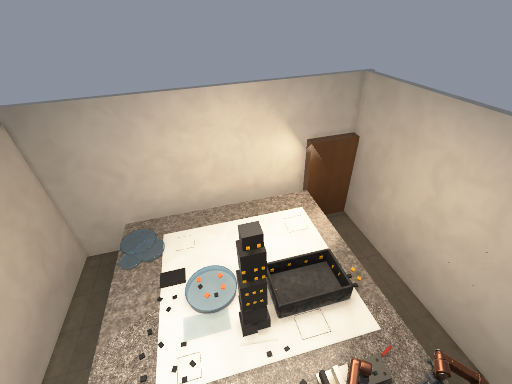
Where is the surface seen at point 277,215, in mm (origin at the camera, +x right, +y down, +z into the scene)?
(309, 338, 3666)

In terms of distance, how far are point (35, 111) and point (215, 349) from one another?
10.366ft

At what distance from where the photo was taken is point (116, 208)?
377.1 centimetres

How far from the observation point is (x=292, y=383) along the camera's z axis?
2.040 metres

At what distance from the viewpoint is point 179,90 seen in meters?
3.087

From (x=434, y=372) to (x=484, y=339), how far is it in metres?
1.609

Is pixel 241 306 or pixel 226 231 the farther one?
pixel 226 231

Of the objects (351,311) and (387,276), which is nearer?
(351,311)

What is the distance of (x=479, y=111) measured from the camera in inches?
87.64

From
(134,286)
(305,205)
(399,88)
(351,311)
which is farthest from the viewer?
(305,205)

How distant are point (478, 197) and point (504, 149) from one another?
48.3 centimetres

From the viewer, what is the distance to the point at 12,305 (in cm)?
253.7

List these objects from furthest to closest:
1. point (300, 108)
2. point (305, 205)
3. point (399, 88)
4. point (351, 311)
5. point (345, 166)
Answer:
point (345, 166) > point (305, 205) > point (300, 108) > point (399, 88) > point (351, 311)

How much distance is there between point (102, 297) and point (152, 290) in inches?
51.63

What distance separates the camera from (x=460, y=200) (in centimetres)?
253.8

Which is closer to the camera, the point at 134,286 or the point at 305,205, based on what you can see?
the point at 134,286

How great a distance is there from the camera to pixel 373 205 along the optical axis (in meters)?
3.909

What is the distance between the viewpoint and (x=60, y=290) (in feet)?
10.874

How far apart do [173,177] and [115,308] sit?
180.4 centimetres

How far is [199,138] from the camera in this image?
3.487m

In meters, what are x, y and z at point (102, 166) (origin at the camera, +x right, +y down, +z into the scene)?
(-2.029, -0.337, 3.370)

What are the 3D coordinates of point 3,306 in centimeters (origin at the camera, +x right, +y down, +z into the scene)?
(-241.1, 109.4, 243.4)

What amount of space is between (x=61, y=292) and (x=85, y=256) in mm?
828
